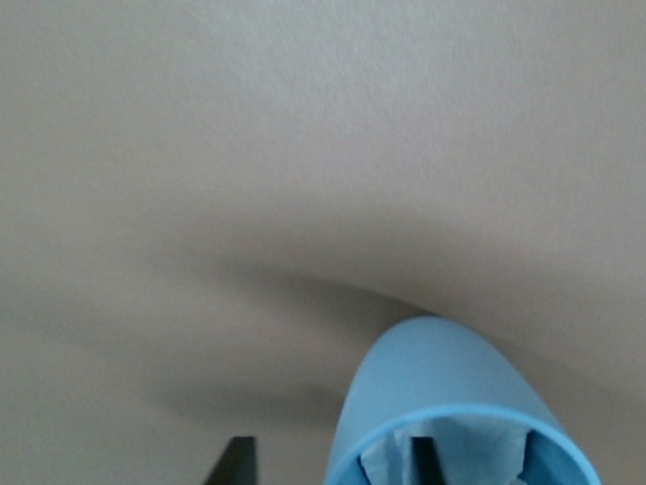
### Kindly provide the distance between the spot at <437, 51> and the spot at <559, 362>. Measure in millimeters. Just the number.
147

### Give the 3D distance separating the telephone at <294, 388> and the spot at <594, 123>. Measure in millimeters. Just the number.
telephone not found

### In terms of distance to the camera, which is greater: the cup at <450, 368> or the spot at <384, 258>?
spot at <384, 258>

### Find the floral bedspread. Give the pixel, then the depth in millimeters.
can't see any floral bedspread

